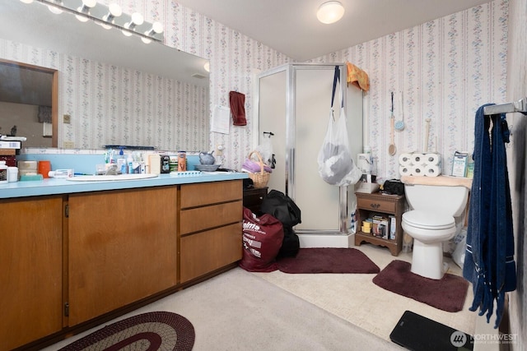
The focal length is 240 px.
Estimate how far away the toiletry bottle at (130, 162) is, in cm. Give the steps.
Opposite edges: (129, 154), (131, 173)
True size ≈ 15.6 cm
Size in the image = √((131 - 129)² + (173 - 154)²) = 19 px
Distance = focal length × true size / size in the image = 240 × 15.6 / 19 = 197.1 cm
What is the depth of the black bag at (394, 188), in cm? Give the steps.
Opposite edges: (382, 187), (404, 187)
True size ≈ 23.7 cm
Size in the image = 404 - 382 = 22 px
Distance = focal length × true size / size in the image = 240 × 23.7 / 22 = 258.5 cm
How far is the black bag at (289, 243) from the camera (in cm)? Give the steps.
Opposite edges: (289, 228), (281, 259)
True size ≈ 32.0 cm
Size in the image = √((289 - 281)² + (259 - 228)²) = 32 px
Distance = focal length × true size / size in the image = 240 × 32.0 / 32 = 240.0 cm
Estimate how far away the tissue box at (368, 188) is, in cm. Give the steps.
Opposite edges: (355, 186), (379, 188)
True size ≈ 26.4 cm
Size in the image = √((379 - 355)² + (188 - 186)²) = 24 px
Distance = focal length × true size / size in the image = 240 × 26.4 / 24 = 264.0 cm
